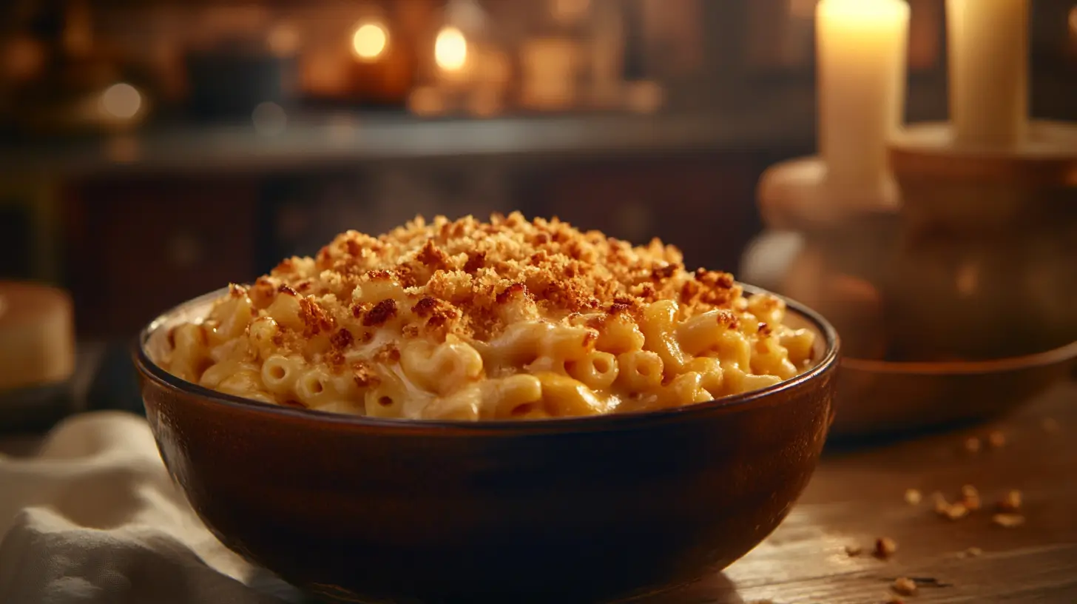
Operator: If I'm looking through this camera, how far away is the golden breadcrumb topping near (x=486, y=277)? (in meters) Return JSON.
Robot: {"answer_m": 0.466}
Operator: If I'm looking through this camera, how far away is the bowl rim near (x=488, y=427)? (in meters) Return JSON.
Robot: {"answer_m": 0.401}
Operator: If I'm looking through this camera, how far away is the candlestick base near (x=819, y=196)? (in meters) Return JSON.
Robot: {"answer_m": 0.630}
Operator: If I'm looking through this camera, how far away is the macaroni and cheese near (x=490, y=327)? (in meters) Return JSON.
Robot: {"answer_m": 0.455}
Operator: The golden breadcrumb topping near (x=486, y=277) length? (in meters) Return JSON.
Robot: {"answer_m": 0.132}
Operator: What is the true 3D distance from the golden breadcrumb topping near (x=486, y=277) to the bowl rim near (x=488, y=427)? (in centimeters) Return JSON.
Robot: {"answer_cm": 7.4}
